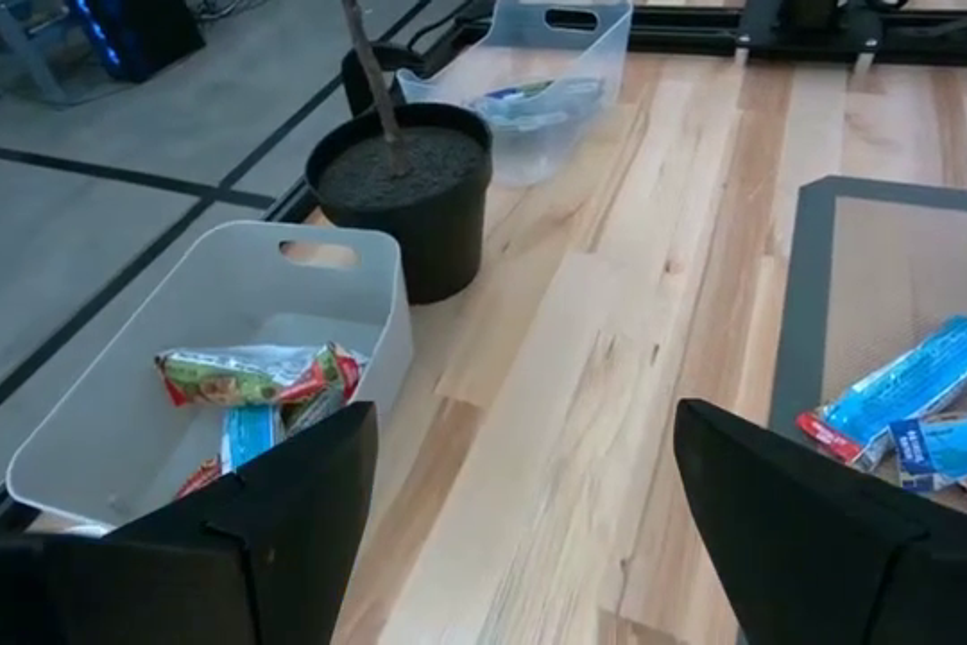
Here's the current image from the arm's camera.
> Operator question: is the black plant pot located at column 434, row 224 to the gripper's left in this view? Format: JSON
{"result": true}
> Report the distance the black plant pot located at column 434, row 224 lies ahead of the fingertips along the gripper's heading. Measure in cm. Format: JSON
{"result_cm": 26.2}
